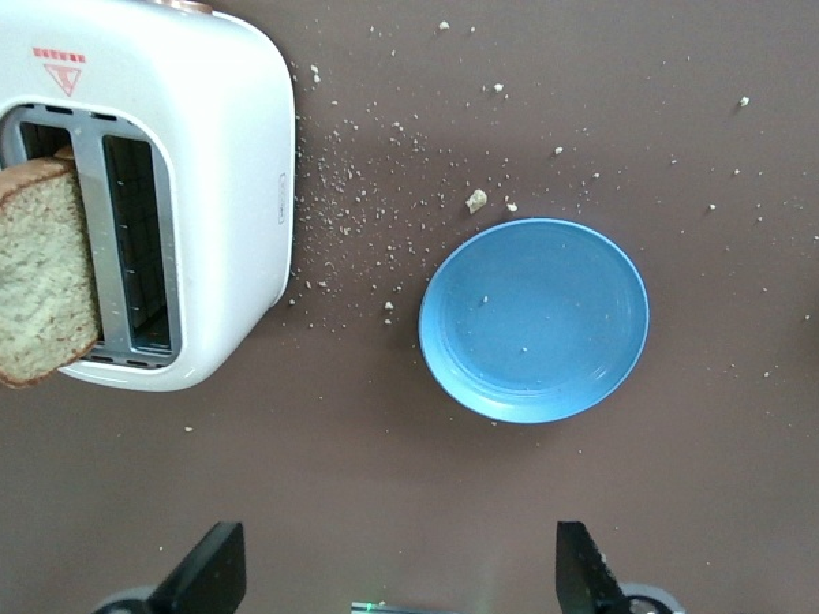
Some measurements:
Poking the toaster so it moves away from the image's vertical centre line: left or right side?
right
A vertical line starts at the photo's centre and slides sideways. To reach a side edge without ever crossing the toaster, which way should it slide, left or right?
right
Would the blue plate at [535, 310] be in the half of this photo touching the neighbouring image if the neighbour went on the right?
yes
